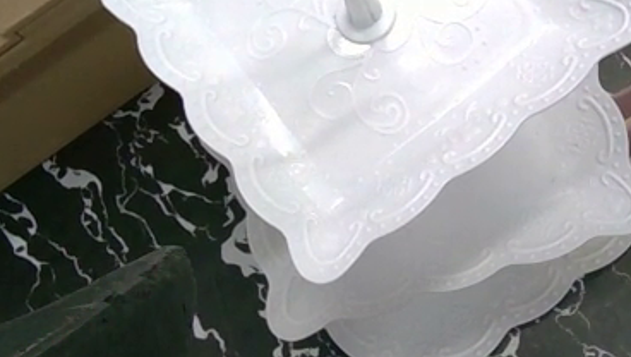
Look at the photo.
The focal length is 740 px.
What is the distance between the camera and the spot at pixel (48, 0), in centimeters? 38.8 centimeters
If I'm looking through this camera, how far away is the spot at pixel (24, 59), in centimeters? 41.7 centimeters
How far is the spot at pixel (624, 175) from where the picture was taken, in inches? 13.3 inches
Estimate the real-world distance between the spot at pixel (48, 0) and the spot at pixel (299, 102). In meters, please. 0.184 meters
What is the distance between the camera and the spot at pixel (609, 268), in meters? 0.469 meters
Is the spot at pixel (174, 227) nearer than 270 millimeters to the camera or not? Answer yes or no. no
